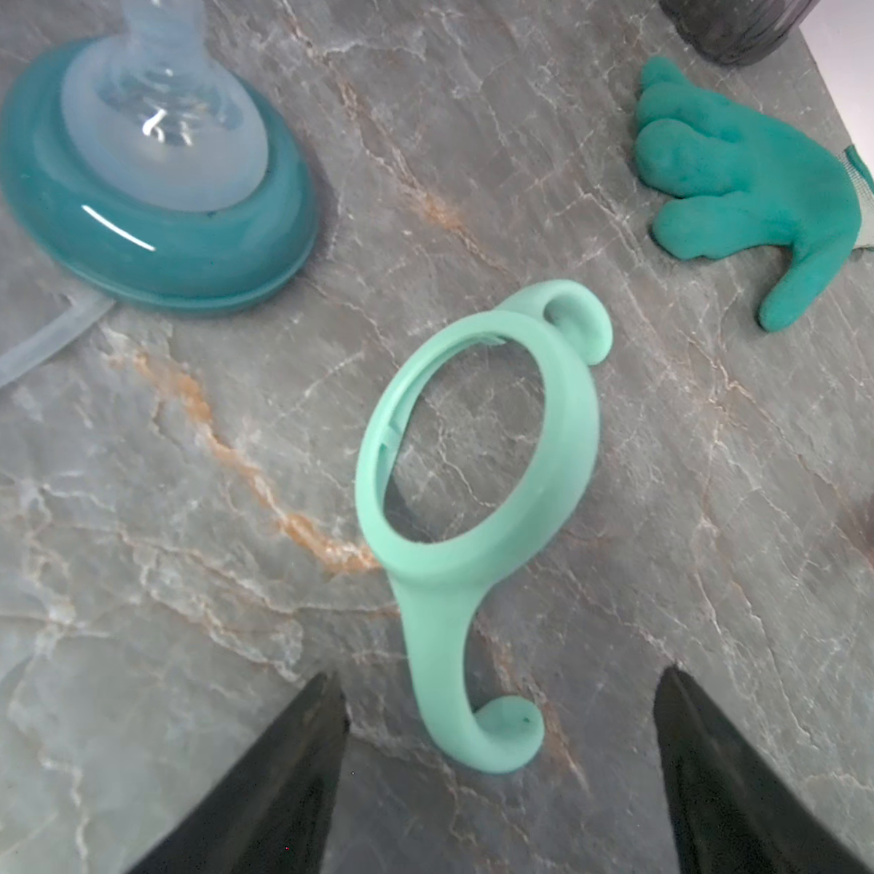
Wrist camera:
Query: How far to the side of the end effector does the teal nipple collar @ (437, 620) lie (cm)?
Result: 1.4 centimetres to the left.
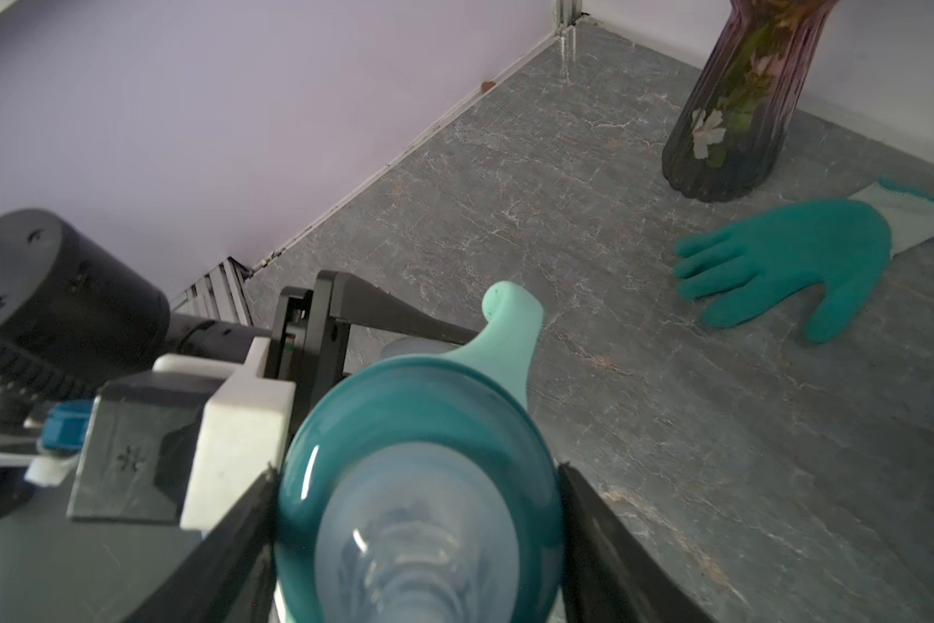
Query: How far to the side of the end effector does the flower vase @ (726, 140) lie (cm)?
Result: 29.9 centimetres to the right.
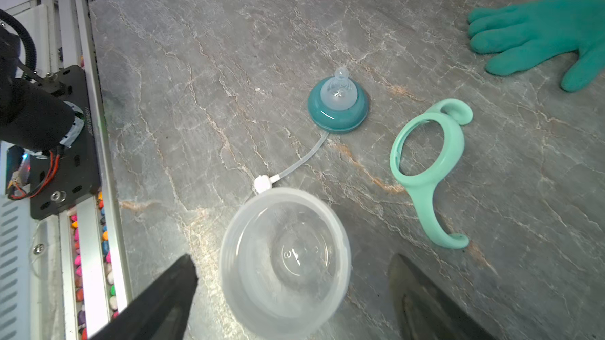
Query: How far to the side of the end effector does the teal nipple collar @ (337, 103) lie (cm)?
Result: 4.8 centimetres to the right.
